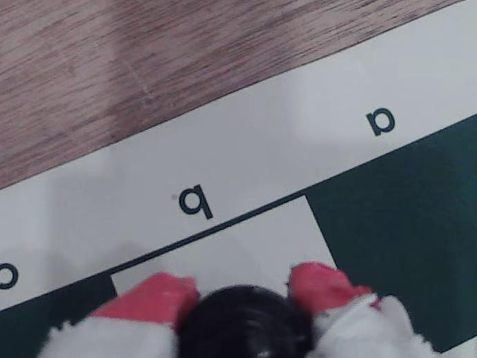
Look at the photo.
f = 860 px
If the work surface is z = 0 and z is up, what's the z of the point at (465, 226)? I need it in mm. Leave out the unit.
0

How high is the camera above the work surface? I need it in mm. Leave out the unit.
150

